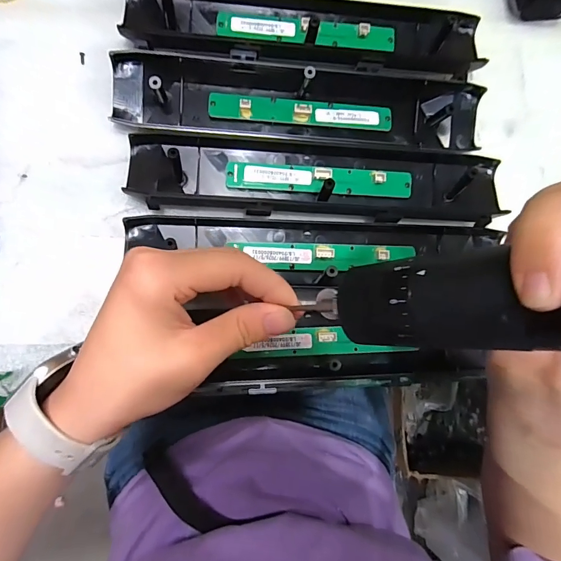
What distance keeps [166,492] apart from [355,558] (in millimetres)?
177

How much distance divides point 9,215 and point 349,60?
0.268 metres

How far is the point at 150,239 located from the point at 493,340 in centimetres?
21.9

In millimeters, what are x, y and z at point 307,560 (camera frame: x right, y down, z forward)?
(17, 185, 242)

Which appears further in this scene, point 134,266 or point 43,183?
point 43,183

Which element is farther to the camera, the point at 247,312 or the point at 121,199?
the point at 121,199

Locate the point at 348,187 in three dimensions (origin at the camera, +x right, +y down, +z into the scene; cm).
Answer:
(5.0, -6.9, 28.9)

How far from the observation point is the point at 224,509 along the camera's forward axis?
1.031 feet

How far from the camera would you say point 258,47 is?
0.278 metres

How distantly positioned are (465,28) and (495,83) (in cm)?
5.0

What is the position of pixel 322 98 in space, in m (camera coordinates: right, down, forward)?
(0.031, -0.139, 0.297)

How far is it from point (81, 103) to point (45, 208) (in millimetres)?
84

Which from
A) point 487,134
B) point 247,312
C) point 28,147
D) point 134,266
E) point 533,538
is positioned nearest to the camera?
point 134,266

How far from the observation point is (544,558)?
0.239 meters

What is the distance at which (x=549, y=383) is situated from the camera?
0.133m

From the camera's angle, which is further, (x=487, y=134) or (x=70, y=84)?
(x=487, y=134)

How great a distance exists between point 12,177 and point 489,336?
30.7cm

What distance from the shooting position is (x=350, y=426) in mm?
469

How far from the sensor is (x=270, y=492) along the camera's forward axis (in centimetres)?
33.1

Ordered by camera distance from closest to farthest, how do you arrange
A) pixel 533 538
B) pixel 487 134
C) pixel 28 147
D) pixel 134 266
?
pixel 134 266
pixel 533 538
pixel 28 147
pixel 487 134

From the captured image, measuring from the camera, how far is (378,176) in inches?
11.32

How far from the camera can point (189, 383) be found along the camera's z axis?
0.175 meters

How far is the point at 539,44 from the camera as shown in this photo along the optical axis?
13.42 inches
